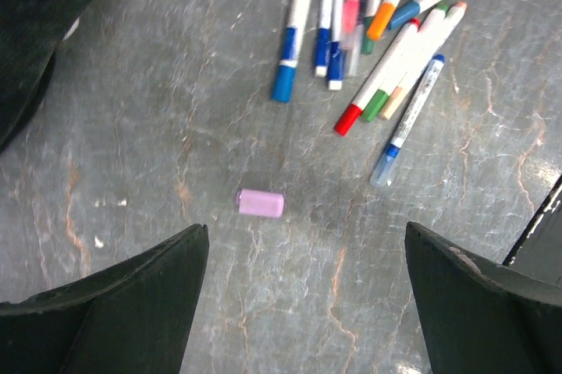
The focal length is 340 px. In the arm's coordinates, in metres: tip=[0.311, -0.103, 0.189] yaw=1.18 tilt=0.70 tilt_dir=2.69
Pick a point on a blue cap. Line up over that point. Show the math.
Blue cap: at (282, 89)
Where the gripper would land: (297, 173)
Offset right in the picture ≈ -0.012 m
Offset up in the picture ≈ 0.077 m
Picture right, in the arm's axes = (cos(yaw), sin(yaw)) = (cos(1.18), sin(1.18)) = (0.381, 0.925)
Picture up, in the arm's axes = (-sin(yaw), cos(yaw)) = (-0.925, 0.381)
Move = offset right × picture right + offset up × picture up = -0.012 × (0.381, 0.925) + 0.077 × (-0.925, 0.381) = (-0.076, 0.018) m
Target = tip + move = (0.311, -0.103) + (-0.076, 0.018) = (0.235, -0.085) m
Length of the move = √((-0.076)² + 0.018²) = 0.078 m
Lined up already (within 0.02 m)? 0.078 ≥ 0.02, so no
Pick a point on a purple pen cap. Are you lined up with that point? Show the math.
Purple pen cap: at (259, 202)
Where the gripper would land: (297, 173)
Offset right in the picture ≈ -0.035 m
Offset up in the picture ≈ -0.024 m
Picture right, in the arm's axes = (cos(yaw), sin(yaw)) = (cos(1.18), sin(1.18)) = (0.381, 0.925)
Picture up, in the arm's axes = (-sin(yaw), cos(yaw)) = (-0.925, 0.381)
Move = offset right × picture right + offset up × picture up = -0.035 × (0.381, 0.925) + (-0.024) × (-0.925, 0.381) = (0.009, -0.042) m
Target = tip + move = (0.311, -0.103) + (0.009, -0.042) = (0.320, -0.145) m
Length of the move = √(0.009² + (-0.042)²) = 0.043 m
Lined up (within 0.02 m)? 0.043 ≥ 0.02, so no
